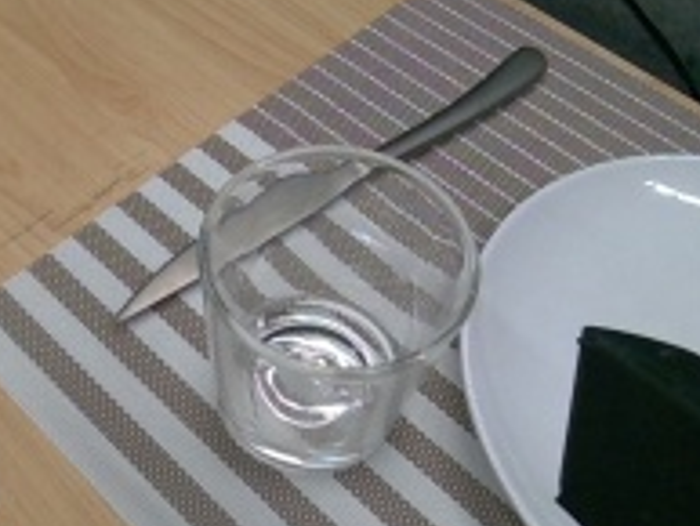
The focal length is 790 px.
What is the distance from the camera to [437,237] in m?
0.23

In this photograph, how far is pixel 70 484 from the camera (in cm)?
24.3

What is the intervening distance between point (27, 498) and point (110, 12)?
0.776 feet

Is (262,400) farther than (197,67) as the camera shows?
No

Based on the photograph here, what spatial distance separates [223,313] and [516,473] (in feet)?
0.37

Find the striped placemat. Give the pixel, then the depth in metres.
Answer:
(168, 498), 0.246 metres

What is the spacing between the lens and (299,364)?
198 millimetres

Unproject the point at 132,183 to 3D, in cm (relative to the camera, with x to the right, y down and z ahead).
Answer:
(-8.9, -3.3, 31.6)

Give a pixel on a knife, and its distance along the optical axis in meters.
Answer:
(455, 110), 0.355 meters

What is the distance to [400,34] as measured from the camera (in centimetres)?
38.8

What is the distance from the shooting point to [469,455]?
0.897 ft

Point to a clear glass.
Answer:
(335,328)

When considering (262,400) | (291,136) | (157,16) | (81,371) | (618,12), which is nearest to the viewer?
(262,400)

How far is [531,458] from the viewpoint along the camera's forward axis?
0.872 ft

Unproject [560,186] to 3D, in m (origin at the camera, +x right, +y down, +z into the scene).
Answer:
(0.078, -0.028, 0.323)

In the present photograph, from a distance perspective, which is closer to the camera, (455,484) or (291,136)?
(455,484)

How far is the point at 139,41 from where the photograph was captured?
1.187 ft

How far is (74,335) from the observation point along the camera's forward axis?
0.27m

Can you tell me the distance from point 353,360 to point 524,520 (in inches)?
2.96
